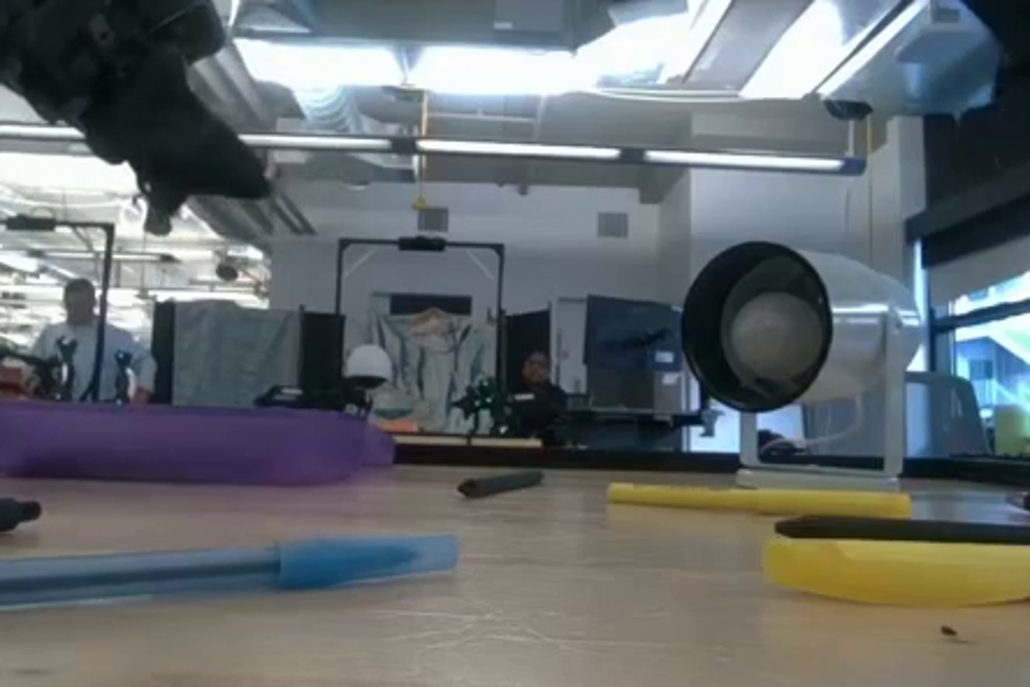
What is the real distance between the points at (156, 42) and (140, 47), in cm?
4.8
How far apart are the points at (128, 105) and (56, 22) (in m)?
0.054
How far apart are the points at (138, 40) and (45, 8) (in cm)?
5.7
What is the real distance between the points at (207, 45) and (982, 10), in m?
0.440
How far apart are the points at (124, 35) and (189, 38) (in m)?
0.047
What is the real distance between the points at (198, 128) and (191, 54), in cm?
8.6
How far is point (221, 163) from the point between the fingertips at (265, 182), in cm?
2.7
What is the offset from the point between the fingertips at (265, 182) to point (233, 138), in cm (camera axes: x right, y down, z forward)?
-1.3, -2.1, -1.6
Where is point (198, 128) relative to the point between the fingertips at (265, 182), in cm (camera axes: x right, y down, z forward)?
-3.1, -2.4, -2.0
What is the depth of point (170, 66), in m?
0.404
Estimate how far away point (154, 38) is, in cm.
43.5
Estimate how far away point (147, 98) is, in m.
0.400
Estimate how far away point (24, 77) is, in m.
0.413
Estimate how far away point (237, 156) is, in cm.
41.6
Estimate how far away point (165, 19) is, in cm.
43.0
